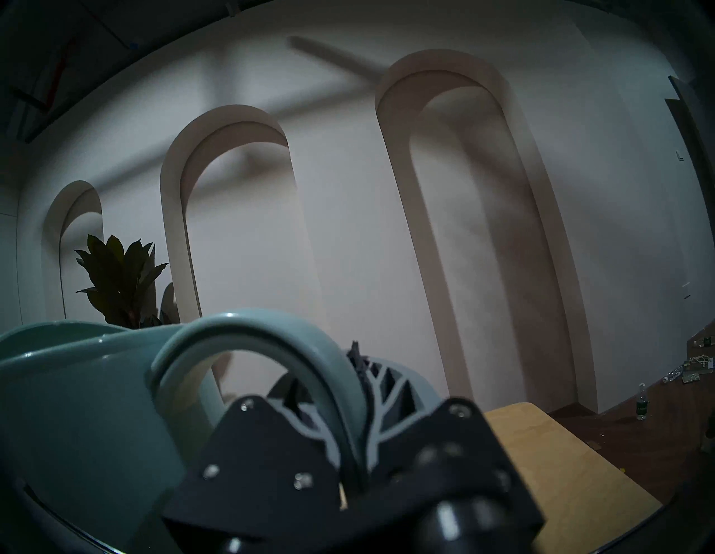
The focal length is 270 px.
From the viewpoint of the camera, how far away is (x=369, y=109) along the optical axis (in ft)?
4.497

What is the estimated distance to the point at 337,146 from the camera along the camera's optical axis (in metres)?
1.374

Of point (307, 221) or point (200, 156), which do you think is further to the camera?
point (200, 156)

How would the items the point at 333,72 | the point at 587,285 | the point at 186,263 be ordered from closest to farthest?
the point at 587,285
the point at 333,72
the point at 186,263

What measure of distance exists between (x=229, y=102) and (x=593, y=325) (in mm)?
2331

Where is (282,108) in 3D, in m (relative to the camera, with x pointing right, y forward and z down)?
(-0.394, 1.415, -0.921)

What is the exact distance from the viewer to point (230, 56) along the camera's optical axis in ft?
4.834

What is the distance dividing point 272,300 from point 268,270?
175mm

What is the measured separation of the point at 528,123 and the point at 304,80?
1.249 metres

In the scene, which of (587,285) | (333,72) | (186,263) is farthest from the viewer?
(186,263)

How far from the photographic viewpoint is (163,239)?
1.427m

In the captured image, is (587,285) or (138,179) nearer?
(587,285)

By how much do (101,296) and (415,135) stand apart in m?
1.895

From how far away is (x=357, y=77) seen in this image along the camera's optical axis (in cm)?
138.8

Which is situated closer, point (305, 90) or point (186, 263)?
point (305, 90)

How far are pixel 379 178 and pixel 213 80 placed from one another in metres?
1.231

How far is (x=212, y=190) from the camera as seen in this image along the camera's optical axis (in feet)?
5.318

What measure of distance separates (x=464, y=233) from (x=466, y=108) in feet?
2.577

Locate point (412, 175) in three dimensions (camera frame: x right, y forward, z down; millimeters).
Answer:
(340, 1532, -575)

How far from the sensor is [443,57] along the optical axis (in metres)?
1.409

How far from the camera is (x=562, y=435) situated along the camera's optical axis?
0.260 meters

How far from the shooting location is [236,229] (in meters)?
1.590

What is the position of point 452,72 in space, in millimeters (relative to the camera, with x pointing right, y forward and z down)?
(618, 1536, -1280)
